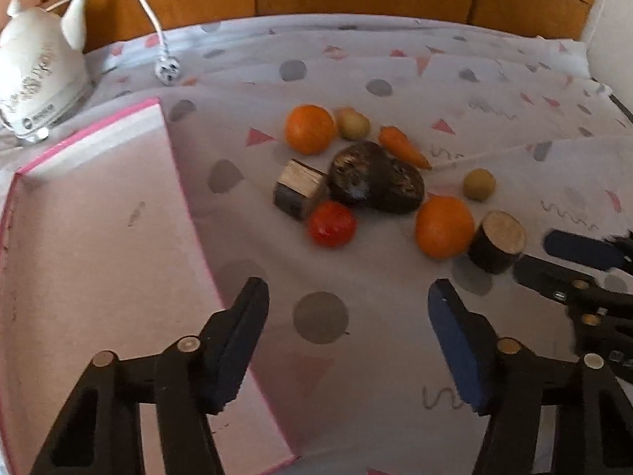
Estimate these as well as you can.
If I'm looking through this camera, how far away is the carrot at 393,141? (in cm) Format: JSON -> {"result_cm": 25.6}
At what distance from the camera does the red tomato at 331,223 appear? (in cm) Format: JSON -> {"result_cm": 18.2}
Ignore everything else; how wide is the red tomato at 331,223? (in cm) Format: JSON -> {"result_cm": 2.8}
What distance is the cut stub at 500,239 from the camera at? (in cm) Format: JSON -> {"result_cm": 17.9}
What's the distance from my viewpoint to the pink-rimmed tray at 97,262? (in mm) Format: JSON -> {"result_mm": 162}
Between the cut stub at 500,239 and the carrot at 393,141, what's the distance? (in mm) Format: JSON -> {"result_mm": 121}
